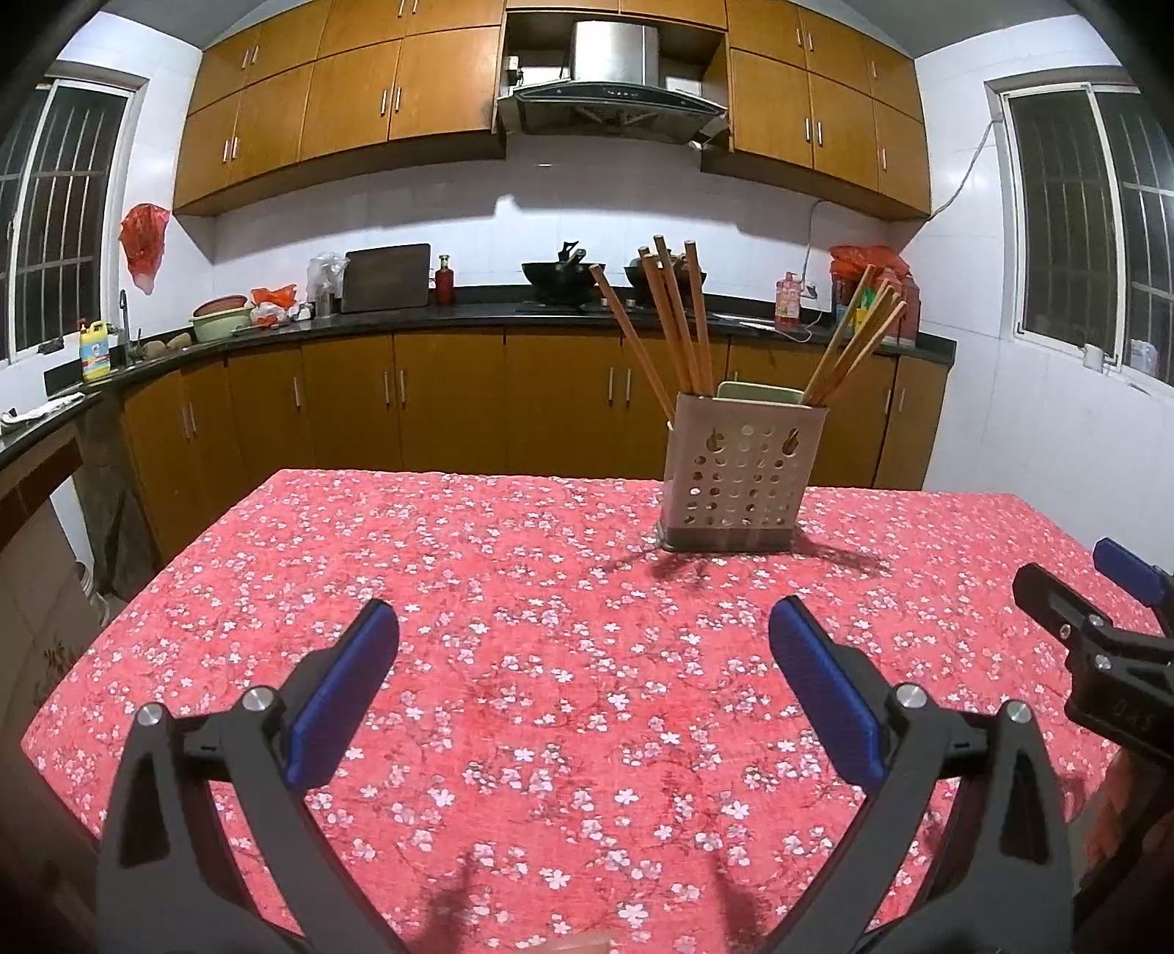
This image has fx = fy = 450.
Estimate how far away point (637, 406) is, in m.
1.539
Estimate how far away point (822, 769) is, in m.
0.188
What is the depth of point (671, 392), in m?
1.526
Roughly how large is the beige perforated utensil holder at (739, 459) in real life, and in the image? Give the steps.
Physical size ≈ 15.9 cm
Edges: (729, 552), (753, 384)
Size in pixels = √((753 − 729)² + (552 − 384)²) = 170 px
